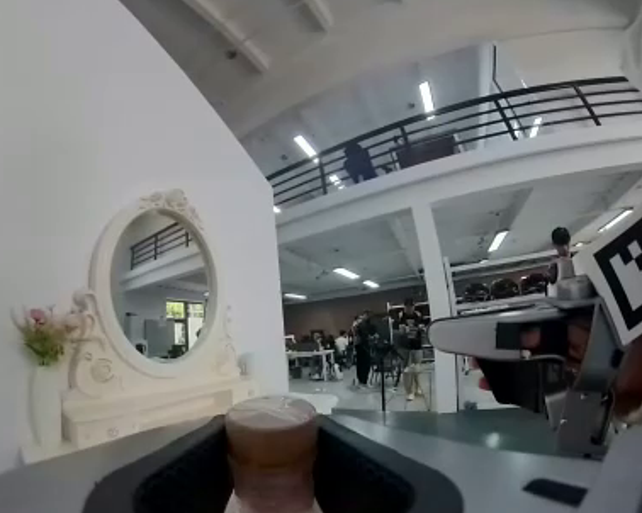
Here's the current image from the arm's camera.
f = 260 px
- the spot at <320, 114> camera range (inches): 186.3
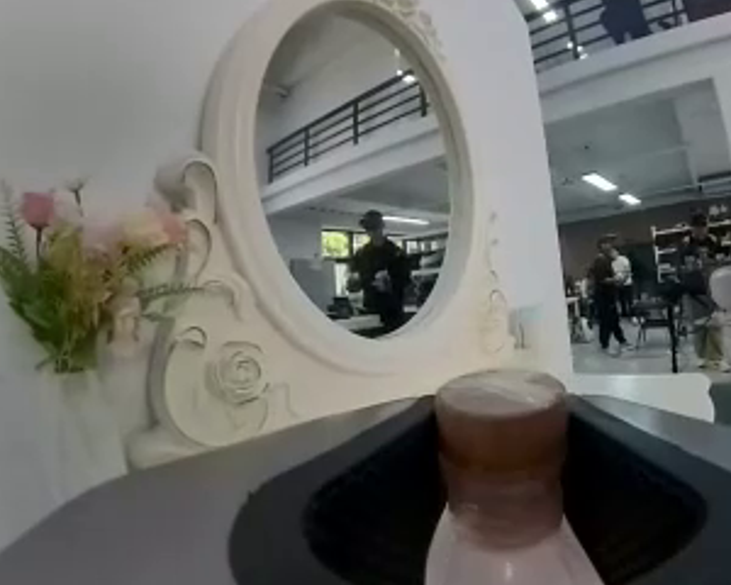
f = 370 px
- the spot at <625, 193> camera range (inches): 153.3
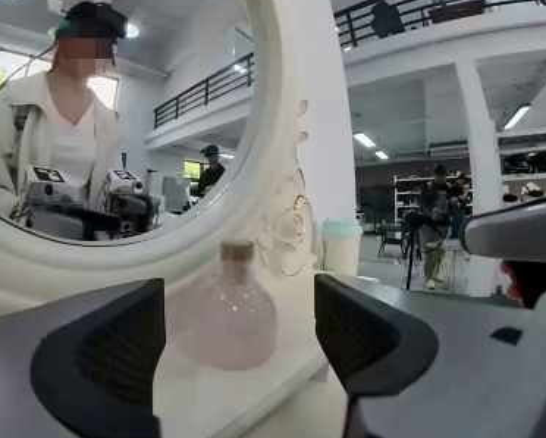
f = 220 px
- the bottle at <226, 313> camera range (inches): 7.2
